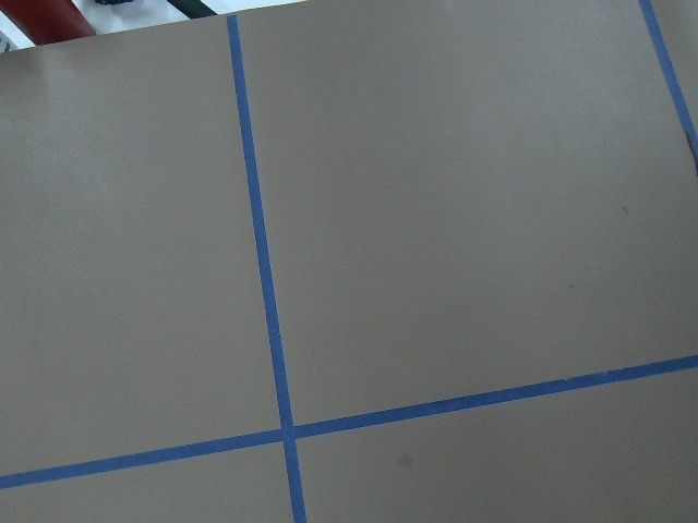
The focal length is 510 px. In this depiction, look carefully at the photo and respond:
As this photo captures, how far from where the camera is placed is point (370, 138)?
0.469 metres

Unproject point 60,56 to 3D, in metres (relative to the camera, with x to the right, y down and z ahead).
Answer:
(-0.282, -0.204, 0.493)

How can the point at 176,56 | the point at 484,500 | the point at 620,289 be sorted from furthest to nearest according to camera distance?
1. the point at 176,56
2. the point at 620,289
3. the point at 484,500

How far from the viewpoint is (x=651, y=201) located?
0.452m

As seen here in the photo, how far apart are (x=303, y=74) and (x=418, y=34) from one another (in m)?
0.118

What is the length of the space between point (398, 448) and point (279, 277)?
0.175m

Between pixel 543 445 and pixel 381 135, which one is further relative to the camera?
pixel 381 135

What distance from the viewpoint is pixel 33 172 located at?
18.53 inches

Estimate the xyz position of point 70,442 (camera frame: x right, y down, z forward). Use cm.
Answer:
(-23.3, 14.9, 42.2)

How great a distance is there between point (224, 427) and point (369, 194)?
0.237 meters

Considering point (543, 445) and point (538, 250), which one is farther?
point (538, 250)

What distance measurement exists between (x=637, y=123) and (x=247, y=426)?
0.442m

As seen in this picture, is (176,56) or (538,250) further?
(176,56)

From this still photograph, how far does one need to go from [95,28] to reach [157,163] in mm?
268

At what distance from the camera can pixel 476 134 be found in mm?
468

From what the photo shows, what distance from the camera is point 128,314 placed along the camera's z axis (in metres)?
0.443

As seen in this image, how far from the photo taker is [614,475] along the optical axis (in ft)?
1.340

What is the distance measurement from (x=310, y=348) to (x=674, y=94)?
0.410 meters

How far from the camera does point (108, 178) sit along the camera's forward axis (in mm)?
468

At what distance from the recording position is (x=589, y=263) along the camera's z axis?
1.452 feet

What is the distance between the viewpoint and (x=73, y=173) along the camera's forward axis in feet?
1.540

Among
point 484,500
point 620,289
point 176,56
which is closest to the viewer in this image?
point 484,500

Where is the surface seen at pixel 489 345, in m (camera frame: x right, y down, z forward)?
(0.118, 0.069, 0.431)
